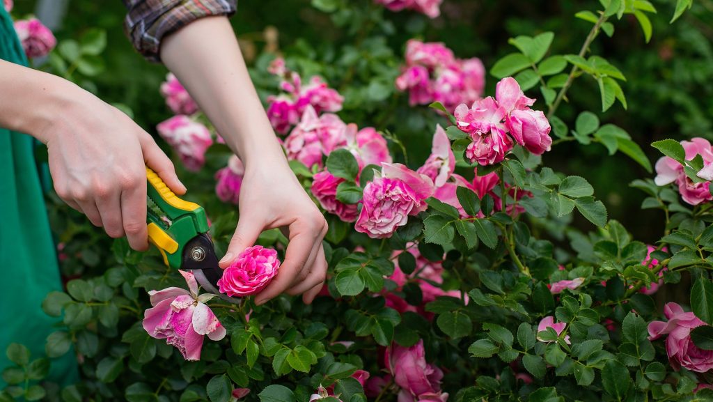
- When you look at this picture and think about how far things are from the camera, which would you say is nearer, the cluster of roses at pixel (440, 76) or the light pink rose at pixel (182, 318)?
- The light pink rose
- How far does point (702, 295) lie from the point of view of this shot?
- Around 84.4 centimetres
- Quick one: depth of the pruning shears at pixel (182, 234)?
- Around 85.9 centimetres
